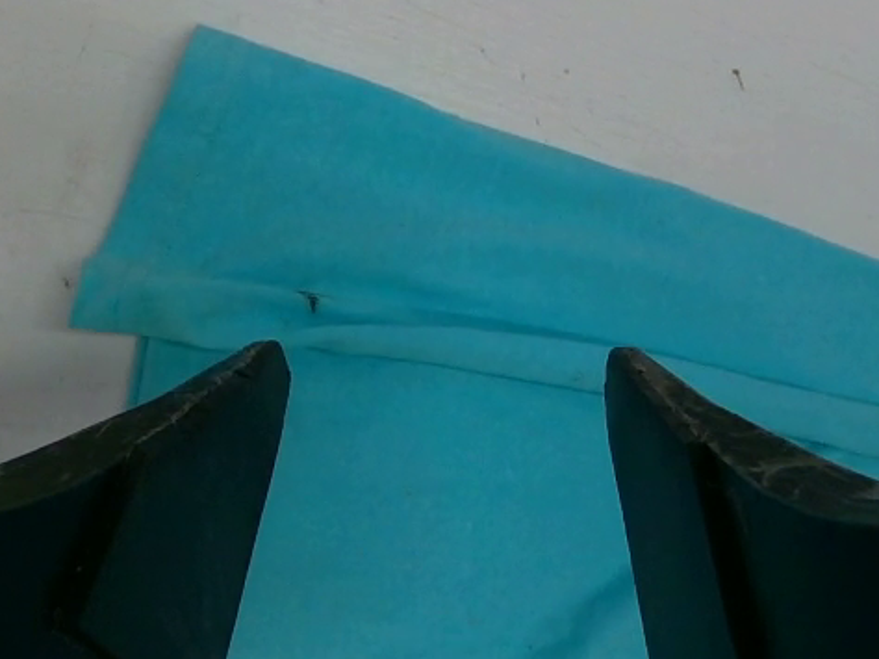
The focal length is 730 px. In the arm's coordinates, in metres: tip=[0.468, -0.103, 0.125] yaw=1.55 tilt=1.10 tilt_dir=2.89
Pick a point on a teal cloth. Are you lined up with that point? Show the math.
Teal cloth: pixel (447, 271)
Where the gripper would land, going straight down: (328, 377)
Error right in the image ≈ 0.041 m
Error up in the image ≈ 0.039 m
Image right, in the arm's axes = (cos(yaw), sin(yaw)) = (cos(1.55), sin(1.55)) = (0.021, 1.000)
Image up, in the arm's axes = (-sin(yaw), cos(yaw)) = (-1.000, 0.021)
Move = error right × image right + error up × image up = 0.041 × (0.021, 1.000) + 0.039 × (-1.000, 0.021) = (-0.038, 0.042) m
Goal = tip + move = (0.468, -0.103) + (-0.038, 0.042) = (0.430, -0.061) m
Distance to move = √((-0.038)² + 0.042²) = 0.057 m
Lined up (within 0.02 m)? 0.057 ≥ 0.02, so no
